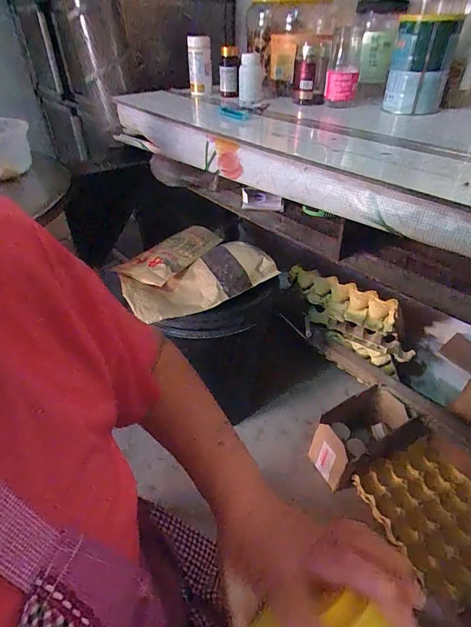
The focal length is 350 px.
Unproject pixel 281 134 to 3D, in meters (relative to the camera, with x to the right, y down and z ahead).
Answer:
(0.080, -0.312, 0.610)

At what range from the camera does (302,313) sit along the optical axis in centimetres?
91.8

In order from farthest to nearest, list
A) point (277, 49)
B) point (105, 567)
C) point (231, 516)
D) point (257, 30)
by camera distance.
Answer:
point (257, 30) > point (277, 49) > point (231, 516) > point (105, 567)

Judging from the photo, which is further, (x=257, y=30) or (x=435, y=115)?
(x=257, y=30)

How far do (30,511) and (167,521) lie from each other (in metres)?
0.250

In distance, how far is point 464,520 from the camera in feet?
2.492

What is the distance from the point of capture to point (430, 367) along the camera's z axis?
100.4 cm

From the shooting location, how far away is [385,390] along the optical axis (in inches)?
33.77

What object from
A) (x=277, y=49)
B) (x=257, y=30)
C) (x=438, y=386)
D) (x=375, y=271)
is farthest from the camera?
(x=438, y=386)

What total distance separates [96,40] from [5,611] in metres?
0.956

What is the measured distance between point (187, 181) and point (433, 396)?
35.85 inches

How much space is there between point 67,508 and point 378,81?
0.849m

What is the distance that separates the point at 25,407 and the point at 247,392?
2.435 feet

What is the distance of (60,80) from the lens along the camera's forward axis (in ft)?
3.705

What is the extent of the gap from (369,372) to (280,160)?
60.9 cm

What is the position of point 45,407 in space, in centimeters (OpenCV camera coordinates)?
(-10.4, 5.2, 19.3)

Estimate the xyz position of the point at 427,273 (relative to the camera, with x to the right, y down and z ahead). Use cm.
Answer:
(28.0, -5.8, 51.1)

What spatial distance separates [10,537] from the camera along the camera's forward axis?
0.519 feet

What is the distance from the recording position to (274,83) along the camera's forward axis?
777 mm

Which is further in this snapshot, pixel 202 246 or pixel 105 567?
pixel 202 246

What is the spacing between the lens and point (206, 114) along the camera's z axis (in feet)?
2.446

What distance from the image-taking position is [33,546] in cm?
16.5

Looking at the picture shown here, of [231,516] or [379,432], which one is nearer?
[231,516]
